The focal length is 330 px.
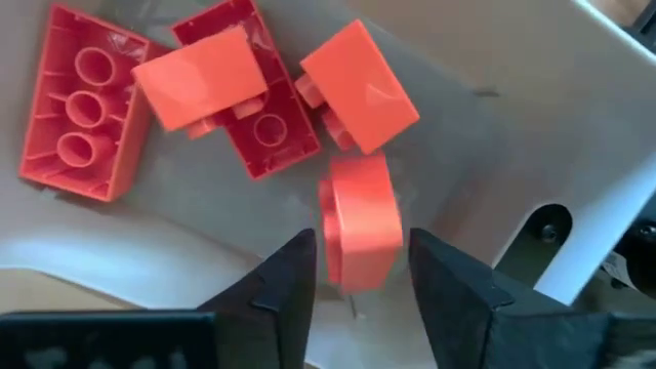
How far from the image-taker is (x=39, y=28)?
0.372 ft

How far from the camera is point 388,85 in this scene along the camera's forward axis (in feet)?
0.299

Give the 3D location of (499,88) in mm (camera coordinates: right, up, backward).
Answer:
(72, 42, -143)

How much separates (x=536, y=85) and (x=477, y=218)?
0.065 metres

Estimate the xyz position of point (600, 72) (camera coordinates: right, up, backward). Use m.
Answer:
(0.076, 0.033, -0.094)

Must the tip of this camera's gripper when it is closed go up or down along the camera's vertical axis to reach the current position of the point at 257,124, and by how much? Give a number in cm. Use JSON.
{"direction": "up", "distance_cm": 4.3}

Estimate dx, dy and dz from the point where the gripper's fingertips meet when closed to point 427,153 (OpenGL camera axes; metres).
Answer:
(0.036, 0.035, -0.054)

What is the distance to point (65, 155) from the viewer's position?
0.402 ft

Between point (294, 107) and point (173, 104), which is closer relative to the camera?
point (173, 104)

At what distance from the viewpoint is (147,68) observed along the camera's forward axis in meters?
0.089

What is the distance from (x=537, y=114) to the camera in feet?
0.459

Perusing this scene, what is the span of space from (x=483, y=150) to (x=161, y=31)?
6.13 inches

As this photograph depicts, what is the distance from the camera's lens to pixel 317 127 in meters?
0.151

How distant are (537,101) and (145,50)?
0.149 m

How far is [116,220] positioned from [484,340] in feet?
0.486

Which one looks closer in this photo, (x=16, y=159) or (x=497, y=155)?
(x=16, y=159)

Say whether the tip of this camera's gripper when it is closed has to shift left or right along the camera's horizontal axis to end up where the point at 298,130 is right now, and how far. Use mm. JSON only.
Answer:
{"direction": "left", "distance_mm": 25}

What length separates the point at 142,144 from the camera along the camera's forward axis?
0.149 metres

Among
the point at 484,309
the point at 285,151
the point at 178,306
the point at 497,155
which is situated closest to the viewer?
the point at 484,309

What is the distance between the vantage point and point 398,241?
0.324 ft

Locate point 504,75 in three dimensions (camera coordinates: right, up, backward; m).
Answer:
(0.067, 0.043, -0.129)

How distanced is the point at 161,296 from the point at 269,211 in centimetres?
6.3

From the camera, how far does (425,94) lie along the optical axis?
0.156 meters

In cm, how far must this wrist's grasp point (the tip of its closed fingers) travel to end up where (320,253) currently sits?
6.8

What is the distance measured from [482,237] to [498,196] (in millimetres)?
21

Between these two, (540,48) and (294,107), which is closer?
(540,48)

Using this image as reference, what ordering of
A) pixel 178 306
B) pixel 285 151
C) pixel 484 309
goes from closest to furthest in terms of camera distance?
pixel 484 309
pixel 178 306
pixel 285 151
